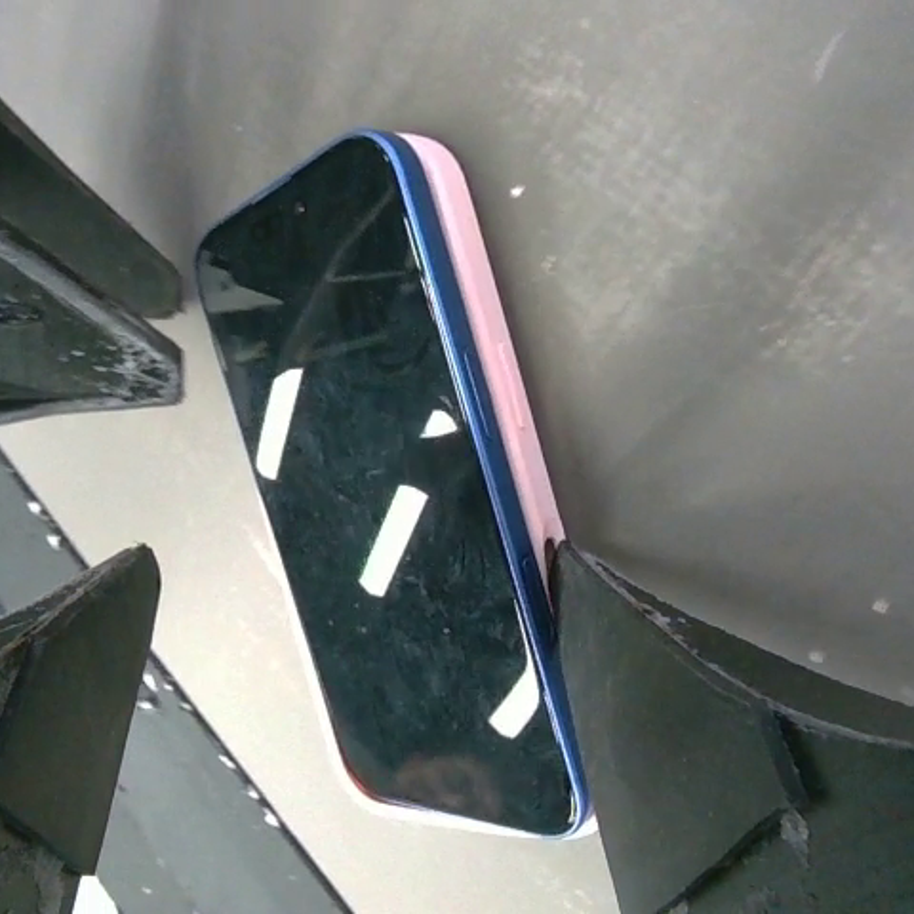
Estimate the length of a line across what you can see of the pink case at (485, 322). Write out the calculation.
Physical size ≈ 8.2 cm
Endpoints: (428, 140), (555, 540)
Size in the image = √((555 - 428)² + (540 - 140)²) = 420 px
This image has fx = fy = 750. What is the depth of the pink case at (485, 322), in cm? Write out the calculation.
Depth = focal length × physical size / size in the image = 750 × 8.2 / 420 = 14.6 cm
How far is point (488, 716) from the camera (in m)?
0.152
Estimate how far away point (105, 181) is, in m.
0.228
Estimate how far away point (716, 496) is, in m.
0.134
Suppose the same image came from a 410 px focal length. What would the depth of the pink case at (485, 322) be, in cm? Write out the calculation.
Depth = focal length × physical size / size in the image = 410 × 8.2 / 420 = 8.0 cm
